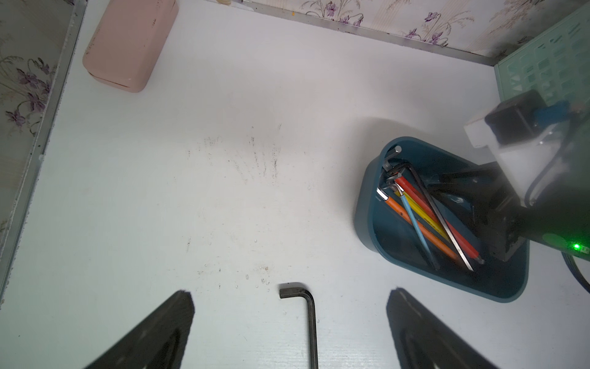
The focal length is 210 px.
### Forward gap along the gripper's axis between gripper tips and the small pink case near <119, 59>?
255 millimetres

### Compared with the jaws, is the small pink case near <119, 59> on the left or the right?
Left

